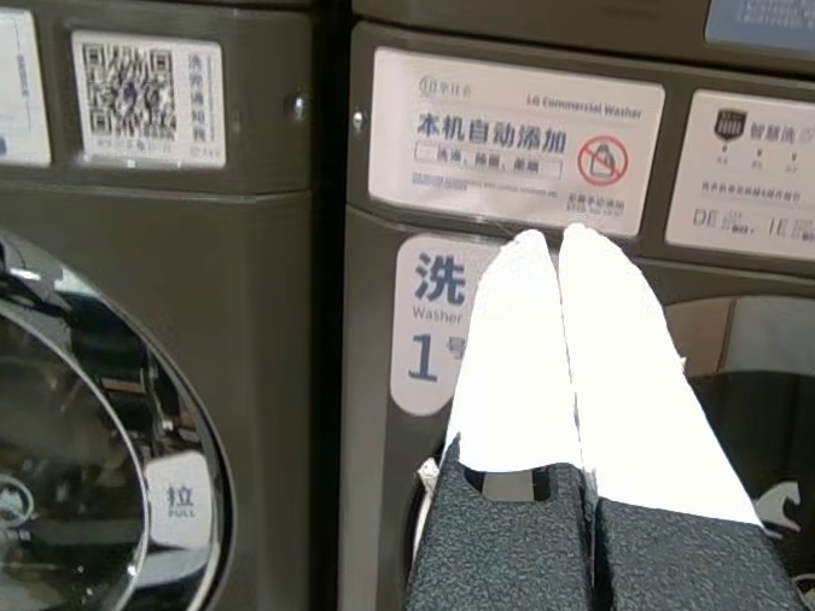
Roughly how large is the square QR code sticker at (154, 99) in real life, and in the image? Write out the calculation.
Physical size ≈ 9.7 cm
Edge pixels: (79, 99), (222, 99)
Apparent size = 222 - 79 = 143 px
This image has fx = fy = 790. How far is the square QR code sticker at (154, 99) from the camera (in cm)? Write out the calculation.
Depth = focal length × physical size / apparent size = 790 × 9.7 / 143 = 53.6 cm
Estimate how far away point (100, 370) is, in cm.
63.1
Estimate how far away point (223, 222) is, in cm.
58.2
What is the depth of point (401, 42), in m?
0.509
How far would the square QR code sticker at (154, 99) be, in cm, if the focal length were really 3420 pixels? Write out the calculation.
Depth = focal length × physical size / apparent size = 3420 × 9.7 / 143 = 232.0 cm
